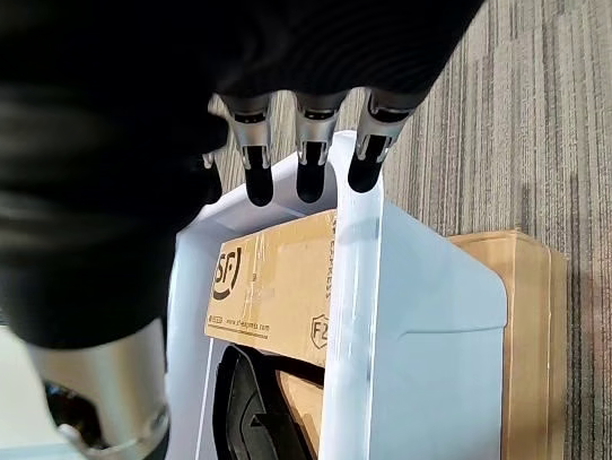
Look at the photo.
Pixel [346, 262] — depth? around 15.5 centimeters
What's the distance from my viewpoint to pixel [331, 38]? around 6.6 centimeters
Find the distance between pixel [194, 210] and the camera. around 6.3 centimeters
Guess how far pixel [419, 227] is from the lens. around 19.8 centimeters
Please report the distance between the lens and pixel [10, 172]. around 4.7 centimeters
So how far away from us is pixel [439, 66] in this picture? around 7.9 centimeters
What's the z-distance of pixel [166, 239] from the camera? around 6.1 centimeters
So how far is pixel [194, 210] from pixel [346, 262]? around 10.1 centimeters
